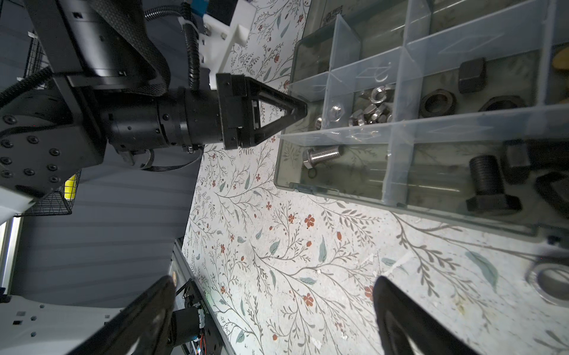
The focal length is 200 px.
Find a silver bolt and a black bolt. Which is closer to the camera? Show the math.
Silver bolt: pixel (323, 154), depth ≈ 26.0 cm
Black bolt: pixel (489, 184), depth ≈ 14.4 cm
Compare the depths: 14.4 < 26.0
Closer: black bolt
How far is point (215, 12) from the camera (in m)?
0.192
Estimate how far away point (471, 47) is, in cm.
15.4
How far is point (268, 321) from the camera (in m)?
0.313
